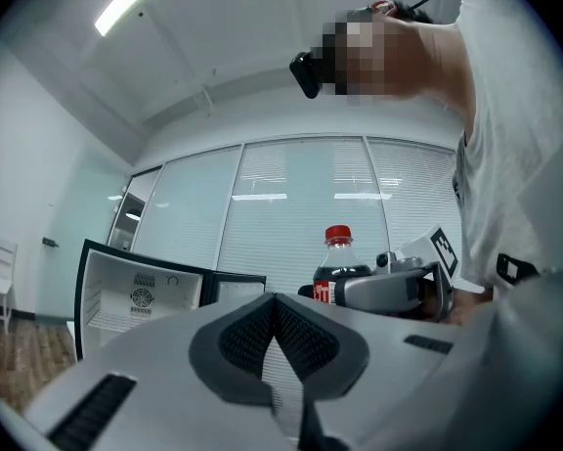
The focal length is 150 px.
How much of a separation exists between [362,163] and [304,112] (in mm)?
812

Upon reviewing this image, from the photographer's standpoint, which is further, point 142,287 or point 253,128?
point 253,128

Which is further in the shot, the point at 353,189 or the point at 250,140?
the point at 250,140

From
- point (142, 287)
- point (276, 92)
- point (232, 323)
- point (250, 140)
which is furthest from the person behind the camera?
point (276, 92)

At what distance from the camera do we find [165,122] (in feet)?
5.931

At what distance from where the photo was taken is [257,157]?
1.181 m

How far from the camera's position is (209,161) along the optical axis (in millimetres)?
1282

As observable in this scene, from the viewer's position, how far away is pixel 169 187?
127.7 cm

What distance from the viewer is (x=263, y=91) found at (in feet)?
5.177

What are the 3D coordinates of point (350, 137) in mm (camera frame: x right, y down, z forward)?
(587, -741, 1082)

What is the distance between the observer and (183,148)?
144.0 cm

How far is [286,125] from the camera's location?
1.237 meters

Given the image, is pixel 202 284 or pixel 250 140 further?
pixel 250 140

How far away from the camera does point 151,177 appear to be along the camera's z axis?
60.37 inches

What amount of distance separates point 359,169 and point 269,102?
135.1cm

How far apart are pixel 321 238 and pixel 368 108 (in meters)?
1.493

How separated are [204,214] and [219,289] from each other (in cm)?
77.6

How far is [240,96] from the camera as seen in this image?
1.629 m

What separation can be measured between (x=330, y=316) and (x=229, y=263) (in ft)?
3.003

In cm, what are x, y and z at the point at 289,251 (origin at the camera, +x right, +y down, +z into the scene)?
(4.9, 15.6, 86.1)

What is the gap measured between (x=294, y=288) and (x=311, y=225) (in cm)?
38.1

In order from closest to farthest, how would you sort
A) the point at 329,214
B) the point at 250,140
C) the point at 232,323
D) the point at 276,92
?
1. the point at 232,323
2. the point at 329,214
3. the point at 250,140
4. the point at 276,92

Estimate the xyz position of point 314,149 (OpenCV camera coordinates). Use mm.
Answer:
(268, -616, 1105)
